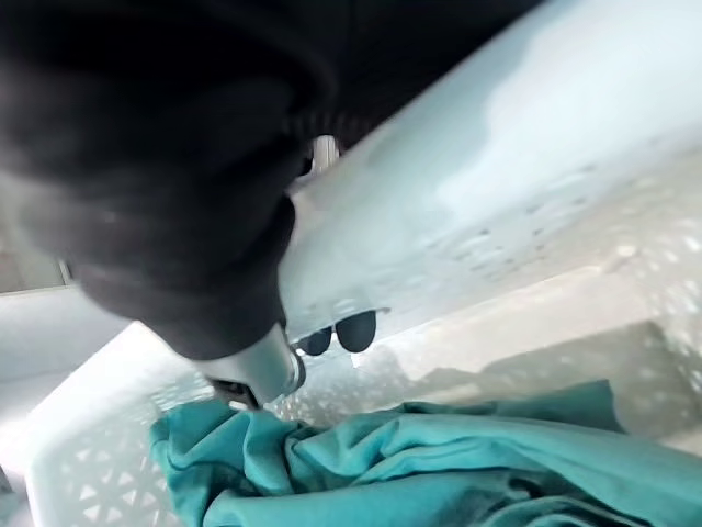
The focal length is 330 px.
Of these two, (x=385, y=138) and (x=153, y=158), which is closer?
(x=153, y=158)

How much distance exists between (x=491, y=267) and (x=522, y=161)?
0.205 ft

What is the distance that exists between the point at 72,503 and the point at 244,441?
90mm

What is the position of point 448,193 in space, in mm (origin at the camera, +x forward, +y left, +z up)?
(69, -22, 17)

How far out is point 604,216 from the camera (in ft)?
0.339

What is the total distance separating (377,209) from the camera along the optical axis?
0.073m

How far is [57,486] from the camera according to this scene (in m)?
0.168

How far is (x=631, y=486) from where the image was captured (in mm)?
120

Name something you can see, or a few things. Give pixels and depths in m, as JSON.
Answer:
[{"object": "teal cloth", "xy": [439, 461], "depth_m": 0.156}]

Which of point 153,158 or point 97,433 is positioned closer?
point 153,158

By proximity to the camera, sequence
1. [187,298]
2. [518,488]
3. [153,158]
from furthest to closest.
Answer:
[518,488]
[187,298]
[153,158]

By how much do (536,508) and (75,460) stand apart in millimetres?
221

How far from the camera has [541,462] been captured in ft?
0.458

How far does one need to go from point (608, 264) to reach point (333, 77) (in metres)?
0.184

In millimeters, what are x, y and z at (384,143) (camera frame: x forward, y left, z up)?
(67, -9, 27)

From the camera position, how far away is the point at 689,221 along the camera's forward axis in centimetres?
12.1

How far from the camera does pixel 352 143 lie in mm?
71

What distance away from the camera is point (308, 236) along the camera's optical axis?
79 mm
